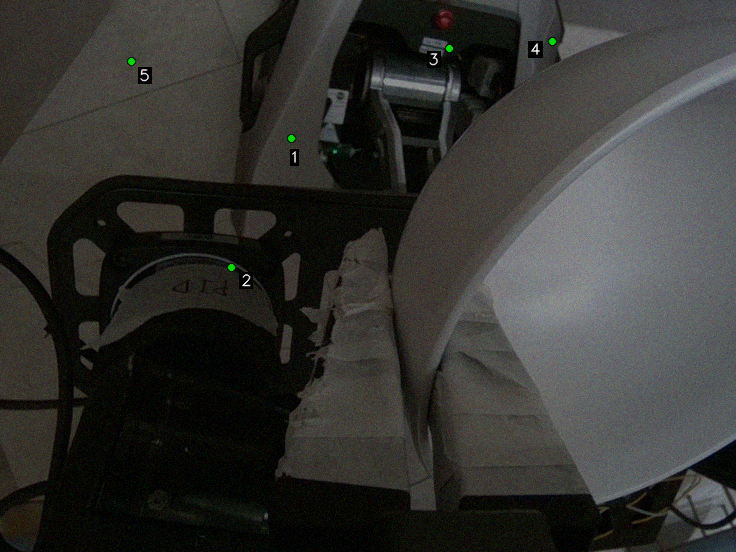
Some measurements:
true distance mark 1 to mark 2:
61.7cm
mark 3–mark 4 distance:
17.2cm
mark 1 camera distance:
85.9cm
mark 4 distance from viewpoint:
85.4cm
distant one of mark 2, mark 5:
Mark 5
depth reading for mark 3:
83.0cm
